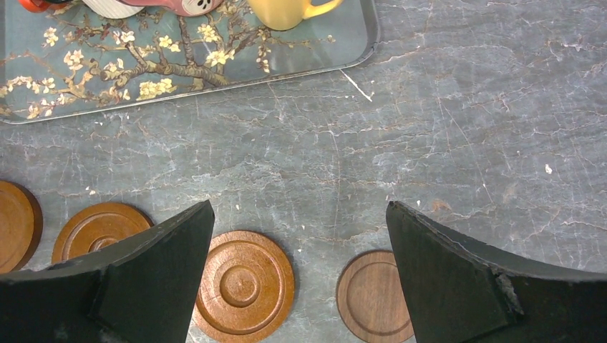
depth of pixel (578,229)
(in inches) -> The depth is 12.4 in.
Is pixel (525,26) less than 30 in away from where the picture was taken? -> yep
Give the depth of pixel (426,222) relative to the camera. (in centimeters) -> Roughly 11.1 cm.
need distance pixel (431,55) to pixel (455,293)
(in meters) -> Just about 0.333 m.
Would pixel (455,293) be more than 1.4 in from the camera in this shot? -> yep
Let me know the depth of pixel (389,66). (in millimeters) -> The depth is 350 mm.
